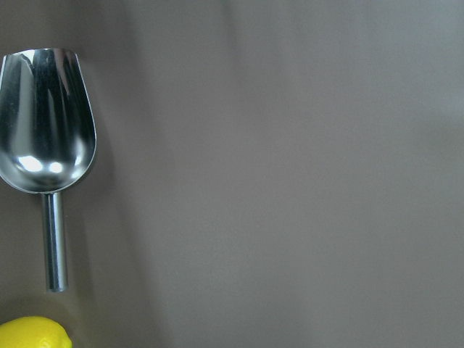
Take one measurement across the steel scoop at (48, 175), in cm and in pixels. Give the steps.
Actual size ~ 23.5 cm
Endpoints: (48, 48), (48, 288)
Size in pixels = 288 - 48 = 240 px
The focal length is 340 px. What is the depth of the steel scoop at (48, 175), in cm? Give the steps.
Depth = focal length * actual size / size in pixels = 340 * 23.5 / 240 = 33.3 cm
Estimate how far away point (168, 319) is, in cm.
39.0
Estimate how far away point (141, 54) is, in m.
0.353
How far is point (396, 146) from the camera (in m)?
0.391
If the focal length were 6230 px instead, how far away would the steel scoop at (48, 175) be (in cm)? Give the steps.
Depth = focal length * actual size / size in pixels = 6230 * 23.5 / 240 = 610.0 cm
